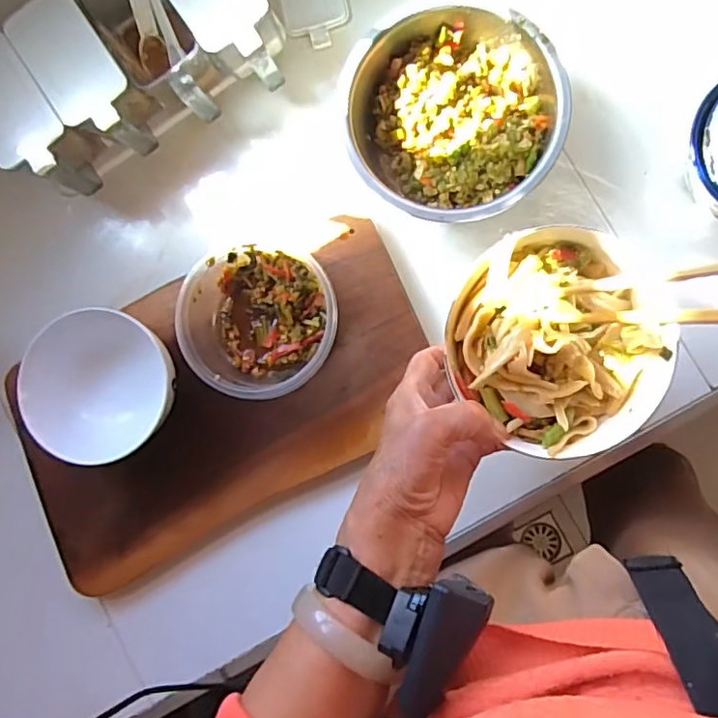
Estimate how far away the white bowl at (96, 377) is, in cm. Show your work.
Endpoints: (16, 387), (174, 387)
Actual span ≈ 13.8 cm
Apparent span = 174 - 16 = 158 px
Focal length ≈ 570 px
Distance from the camera = focal length · actual span / apparent span = 570 · 13.8 / 158 = 49.8 cm
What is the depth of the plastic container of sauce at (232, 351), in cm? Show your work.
Endpoints: (175, 322), (338, 322)
Actual span ≈ 14.3 cm
Apparent span = 338 - 175 = 163 px
Distance from the camera = focal length · actual span / apparent span = 570 · 14.3 / 163 = 50.0 cm
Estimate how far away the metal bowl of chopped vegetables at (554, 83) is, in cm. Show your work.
Endpoints: (340, 107), (572, 107)
Actual span ≈ 20.3 cm
Apparent span = 572 - 340 = 232 px
Distance from the camera = focal length · actual span / apparent span = 570 · 20.3 / 232 = 49.9 cm
